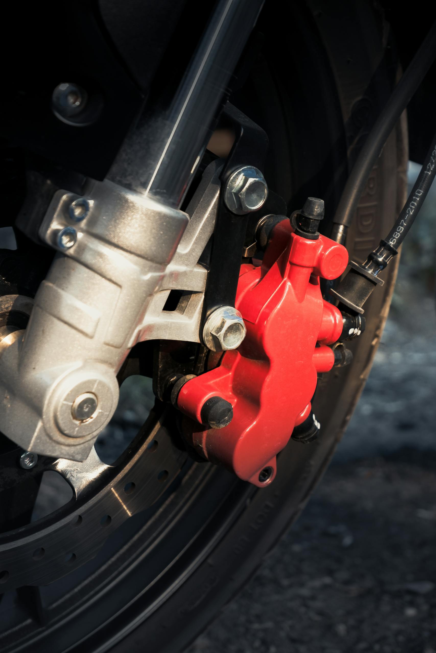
Checking: how far is the silver bolt at pixel (246, 190) from my camera right now? No need to be exact.
45 centimeters
Find the depth of pixel (139, 115). No need to be exact.
41 centimeters
Can you estimate how far the cable end fitting at pixel (356, 287) is from the black rubber cap at pixel (309, 218)? No need to be exact.
7 centimeters
Guess how far the red brake caliper is from the lens. No need to be exact.
48 centimeters
